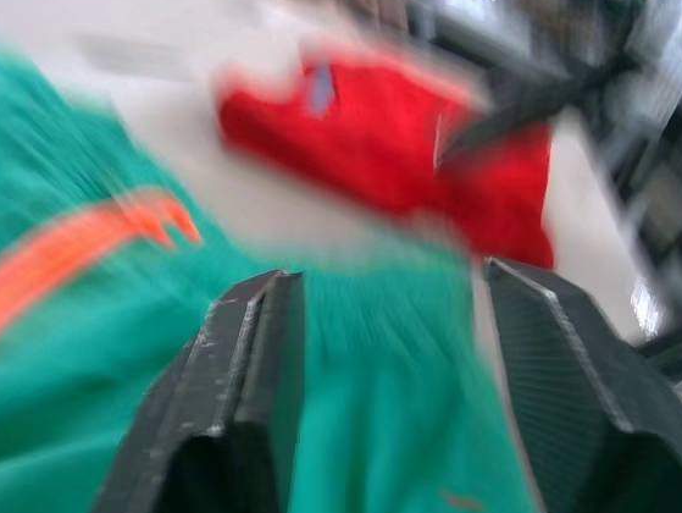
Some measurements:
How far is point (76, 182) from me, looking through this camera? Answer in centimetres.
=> Roughly 17.9 centimetres.
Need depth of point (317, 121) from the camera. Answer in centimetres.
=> 26.8 centimetres, roughly.
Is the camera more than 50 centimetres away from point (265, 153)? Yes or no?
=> no
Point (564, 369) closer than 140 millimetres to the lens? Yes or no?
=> yes
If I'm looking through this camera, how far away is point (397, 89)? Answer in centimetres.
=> I'd estimate 39.1 centimetres.
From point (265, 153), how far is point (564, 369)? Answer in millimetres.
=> Roughly 220 millimetres.
